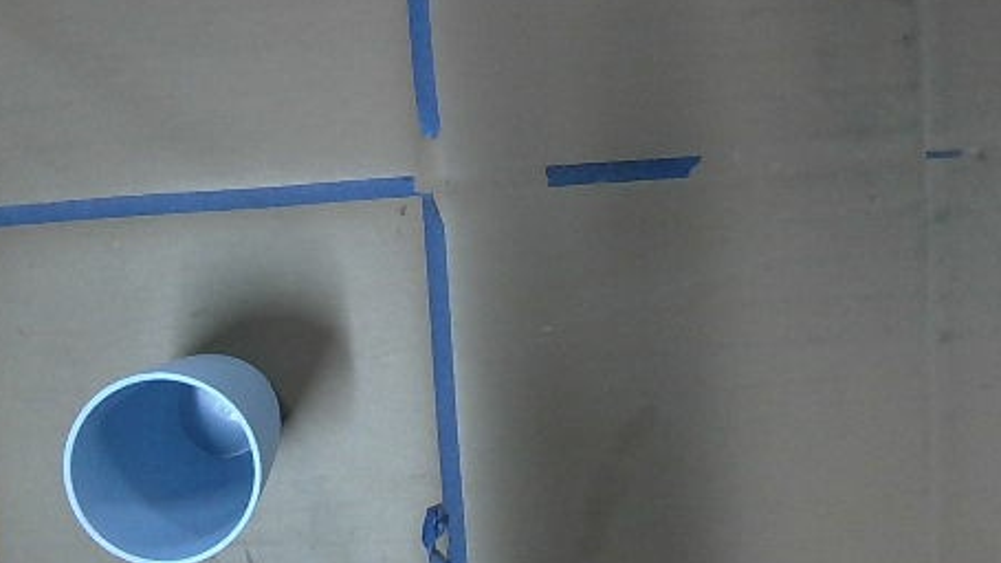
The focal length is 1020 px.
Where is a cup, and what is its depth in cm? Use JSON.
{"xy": [170, 449], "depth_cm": 48.8}
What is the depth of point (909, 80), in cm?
48.0
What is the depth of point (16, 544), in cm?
51.3
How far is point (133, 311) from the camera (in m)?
0.500
